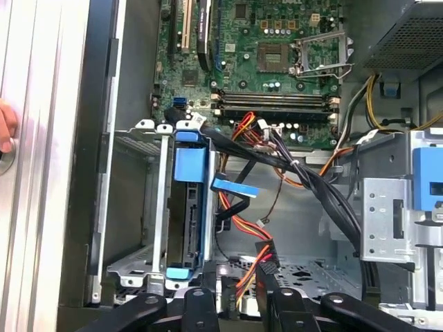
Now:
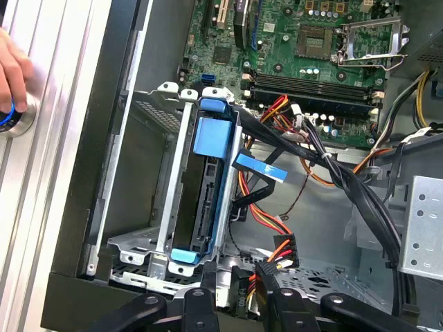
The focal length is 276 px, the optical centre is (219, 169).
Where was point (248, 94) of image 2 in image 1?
[218, 113]
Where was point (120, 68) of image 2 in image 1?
[100, 114]
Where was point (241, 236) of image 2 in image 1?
[227, 242]
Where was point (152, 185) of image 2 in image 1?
[139, 207]
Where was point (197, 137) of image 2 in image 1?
[177, 166]
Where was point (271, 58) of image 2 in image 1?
[236, 76]
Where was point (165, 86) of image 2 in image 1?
[142, 123]
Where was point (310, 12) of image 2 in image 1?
[265, 31]
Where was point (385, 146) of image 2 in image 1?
[346, 145]
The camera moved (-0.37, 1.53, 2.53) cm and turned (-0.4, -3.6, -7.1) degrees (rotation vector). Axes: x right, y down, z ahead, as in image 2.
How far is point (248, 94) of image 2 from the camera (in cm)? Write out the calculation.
In image 1: (218, 113)
Lens distortion: small
With the camera's turn undone = (218, 113) rotated by (0.4, 3.6, 7.1) degrees = (242, 112)
Parallax in y = 112 - 94 = 18 px
Pixels from centre = 112 - 169 = -57 px
Depth = (focal length × move down - pixels from centre × move ahead) / parallax = (276 × 1.53 - (-57) × 2.53) / 18 = (422.28 - (-144.21)) / 18 = 566.49 / 18 = 31.5 cm
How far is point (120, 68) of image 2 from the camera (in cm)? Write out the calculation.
In image 1: (100, 114)
Lens distortion: small
With the camera's turn undone = (100, 114) rotated by (0.4, 3.6, 7.1) degrees = (127, 100)
Parallax in y = 100 - 68 = 32 px
Pixels from centre = 100 - 169 = -69 px
Depth = (focal length × move down - pixels from centre × move ahead) / parallax = (276 × 1.53 - (-69) × 2.53) / 32 = (422.28 - (-174.57)) / 32 = 596.85 / 32 = 18.7 cm
